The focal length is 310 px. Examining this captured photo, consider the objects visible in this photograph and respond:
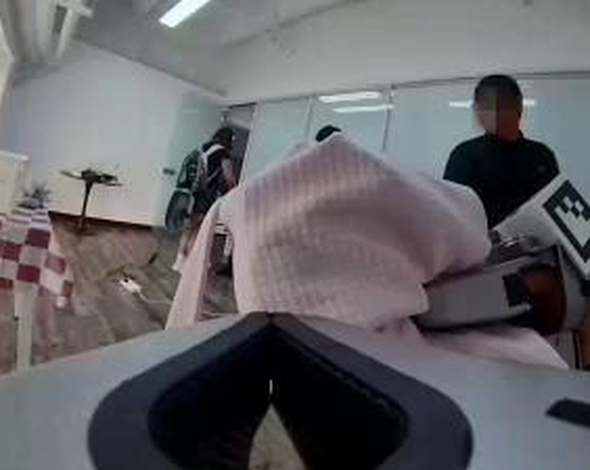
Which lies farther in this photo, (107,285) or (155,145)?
(155,145)

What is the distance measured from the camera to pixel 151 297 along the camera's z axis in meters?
2.57

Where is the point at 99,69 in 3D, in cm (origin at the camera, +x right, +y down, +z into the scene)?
(-276.7, -223.0, 352.2)

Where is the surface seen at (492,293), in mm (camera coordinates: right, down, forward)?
(118, 39, 179)

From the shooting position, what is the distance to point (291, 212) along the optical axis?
5.61 inches

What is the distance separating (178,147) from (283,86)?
1.97 metres

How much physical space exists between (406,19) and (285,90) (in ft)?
5.97

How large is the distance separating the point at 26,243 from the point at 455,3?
3641 millimetres

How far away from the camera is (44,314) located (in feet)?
5.64

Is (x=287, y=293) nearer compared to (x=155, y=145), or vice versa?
(x=287, y=293)

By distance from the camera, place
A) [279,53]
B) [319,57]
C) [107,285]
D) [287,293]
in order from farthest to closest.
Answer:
[279,53] > [319,57] > [107,285] > [287,293]

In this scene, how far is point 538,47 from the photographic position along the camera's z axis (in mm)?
1939

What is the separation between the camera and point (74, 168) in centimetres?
371.0

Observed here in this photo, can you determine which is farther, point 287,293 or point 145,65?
point 145,65

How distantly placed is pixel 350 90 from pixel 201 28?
279.4 centimetres

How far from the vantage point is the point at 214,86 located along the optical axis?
4.79 m

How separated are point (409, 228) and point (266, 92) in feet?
14.83

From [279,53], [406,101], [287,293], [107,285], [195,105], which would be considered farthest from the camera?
[195,105]

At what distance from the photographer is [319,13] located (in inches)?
136.82

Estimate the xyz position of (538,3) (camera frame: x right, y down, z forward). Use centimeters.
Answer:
(213.5, -179.9, 184.9)

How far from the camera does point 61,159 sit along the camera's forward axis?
3560 mm

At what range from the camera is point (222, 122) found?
5053 mm

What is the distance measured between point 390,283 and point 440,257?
36mm
